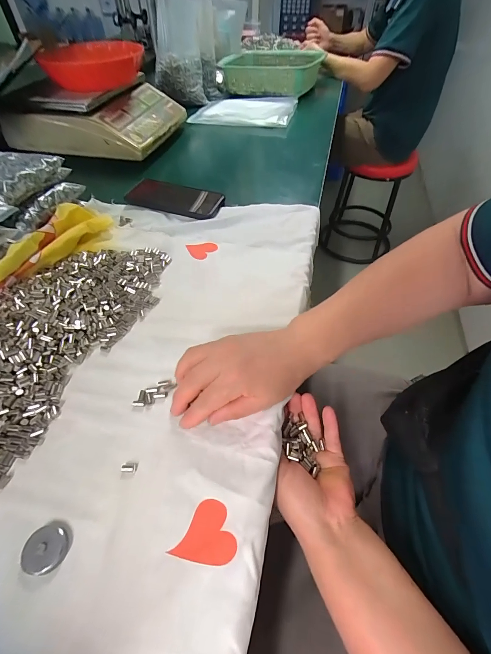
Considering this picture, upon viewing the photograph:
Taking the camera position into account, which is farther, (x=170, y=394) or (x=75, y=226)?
(x=75, y=226)

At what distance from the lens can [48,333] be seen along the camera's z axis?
330mm

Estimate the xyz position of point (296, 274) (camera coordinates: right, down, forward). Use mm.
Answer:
(68, -70, 412)

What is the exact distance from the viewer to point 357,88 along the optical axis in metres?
1.034

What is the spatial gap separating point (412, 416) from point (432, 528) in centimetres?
9.7

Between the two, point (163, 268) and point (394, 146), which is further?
point (394, 146)

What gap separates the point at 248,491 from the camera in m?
0.243

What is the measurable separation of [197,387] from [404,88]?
139.4 cm

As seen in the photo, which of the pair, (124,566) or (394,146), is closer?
(124,566)

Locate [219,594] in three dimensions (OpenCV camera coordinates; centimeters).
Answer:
(-1.8, 18.1, 20.4)

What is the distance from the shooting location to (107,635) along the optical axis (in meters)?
0.192

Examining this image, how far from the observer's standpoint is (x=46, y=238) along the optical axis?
1.365 feet

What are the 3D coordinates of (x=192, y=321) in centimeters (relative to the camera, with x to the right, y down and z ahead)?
(-6.5, -0.6, 37.0)

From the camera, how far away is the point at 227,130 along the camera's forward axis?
0.807 m

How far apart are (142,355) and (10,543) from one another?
0.181 meters

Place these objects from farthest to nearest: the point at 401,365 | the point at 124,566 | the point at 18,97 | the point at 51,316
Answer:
the point at 18,97, the point at 401,365, the point at 51,316, the point at 124,566

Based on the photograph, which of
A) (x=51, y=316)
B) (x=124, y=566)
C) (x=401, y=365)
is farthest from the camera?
(x=401, y=365)

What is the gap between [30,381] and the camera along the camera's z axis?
302 millimetres

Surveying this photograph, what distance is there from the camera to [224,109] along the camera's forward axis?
850 millimetres

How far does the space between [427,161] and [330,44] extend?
639 millimetres

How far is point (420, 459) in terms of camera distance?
0.976 feet

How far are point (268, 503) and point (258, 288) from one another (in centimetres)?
24.8

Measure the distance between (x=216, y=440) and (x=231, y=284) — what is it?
209 millimetres
